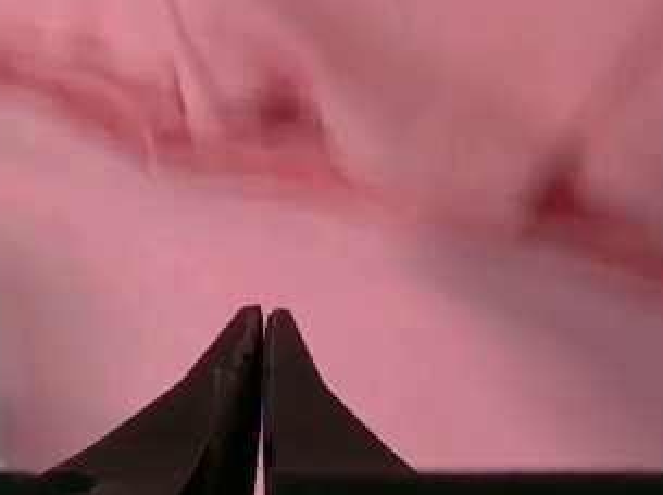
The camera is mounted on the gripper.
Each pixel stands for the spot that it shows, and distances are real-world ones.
### Work out how far the spot at column 255, row 146 is from the spot at column 464, row 448. Roughly is fine. Reply in plain English.
The estimated distance from the spot at column 464, row 448 to the spot at column 255, row 146 is 9 cm.

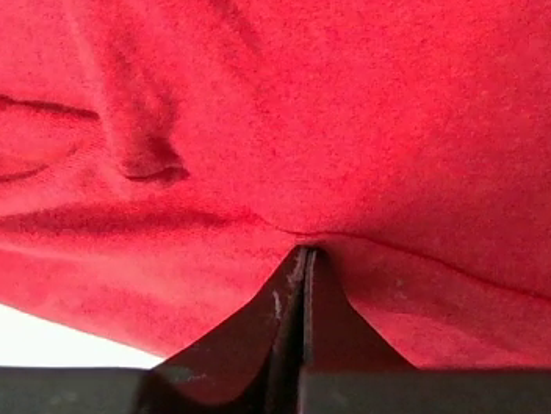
### Work out how far the spot at column 362, row 36 is from the spot at column 462, row 98. Roughly is fine. Reply in plain English.
The estimated distance from the spot at column 462, row 98 to the spot at column 362, row 36 is 2 cm.

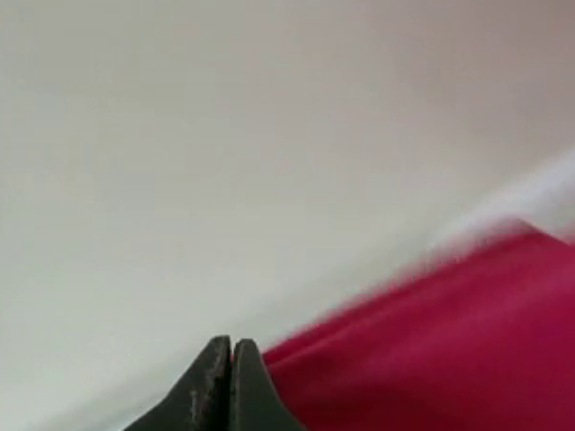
### Work out how far the spot at column 221, row 175 is from the spot at column 51, row 17. Roughly is fine. Reply in plain English.
The estimated distance from the spot at column 51, row 17 to the spot at column 221, row 175 is 18 cm.

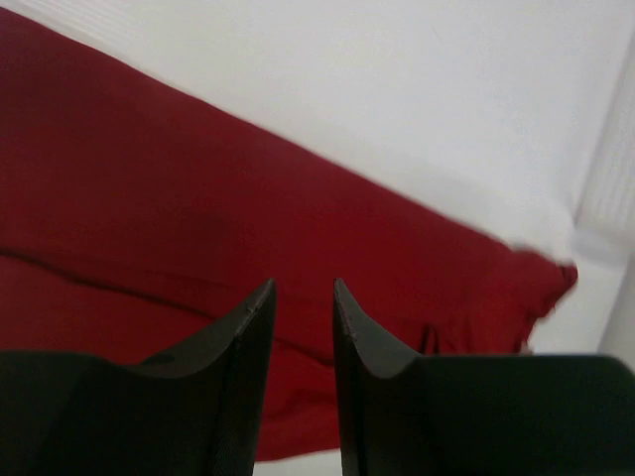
### Work out how far the spot at column 621, row 154 is from the spot at column 558, row 293. Roughly is fine. Reply in plain English.
The estimated distance from the spot at column 558, row 293 to the spot at column 621, row 154 is 20 cm.

